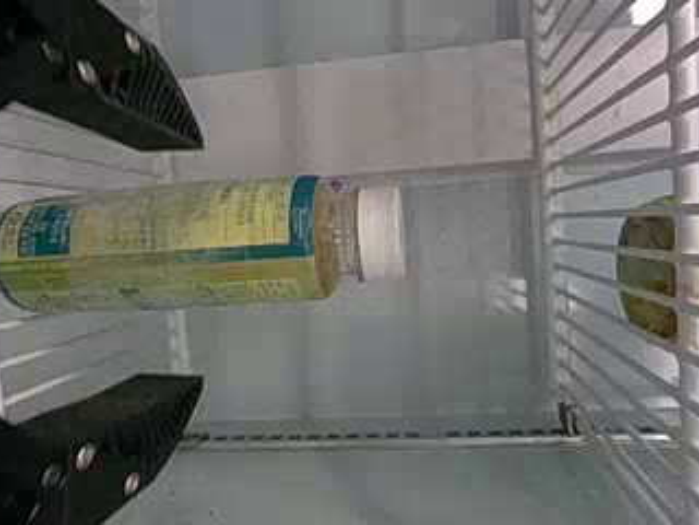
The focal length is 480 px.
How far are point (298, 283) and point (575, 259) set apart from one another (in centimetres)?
22.0

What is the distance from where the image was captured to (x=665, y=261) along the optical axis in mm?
173

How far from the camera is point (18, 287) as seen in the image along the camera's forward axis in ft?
0.70

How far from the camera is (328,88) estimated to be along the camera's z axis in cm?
34.5

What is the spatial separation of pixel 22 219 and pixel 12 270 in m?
0.02

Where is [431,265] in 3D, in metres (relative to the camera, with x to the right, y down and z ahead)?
(0.062, 0.002, 0.358)

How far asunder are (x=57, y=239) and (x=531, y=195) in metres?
0.30

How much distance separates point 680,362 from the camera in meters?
0.17

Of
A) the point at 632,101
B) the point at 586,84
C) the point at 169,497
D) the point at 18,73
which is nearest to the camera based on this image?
the point at 18,73

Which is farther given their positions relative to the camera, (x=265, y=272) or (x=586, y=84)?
(x=586, y=84)

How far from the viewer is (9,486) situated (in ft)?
0.33

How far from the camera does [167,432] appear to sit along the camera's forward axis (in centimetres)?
15.0

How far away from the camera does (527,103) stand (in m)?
0.33

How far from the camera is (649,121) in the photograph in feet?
0.58

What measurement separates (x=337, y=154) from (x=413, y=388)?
0.19 metres

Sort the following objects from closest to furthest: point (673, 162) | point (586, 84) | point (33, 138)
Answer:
point (673, 162), point (586, 84), point (33, 138)

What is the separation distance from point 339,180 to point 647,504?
0.873ft

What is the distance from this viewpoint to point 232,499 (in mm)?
275

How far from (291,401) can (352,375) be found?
0.06 m

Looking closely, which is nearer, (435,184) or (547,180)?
(547,180)

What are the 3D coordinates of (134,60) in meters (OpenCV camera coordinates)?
(-0.064, -0.061, 0.143)

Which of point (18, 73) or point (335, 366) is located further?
point (335, 366)

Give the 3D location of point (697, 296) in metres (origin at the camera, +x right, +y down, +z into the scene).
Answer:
(0.121, 0.012, 0.159)
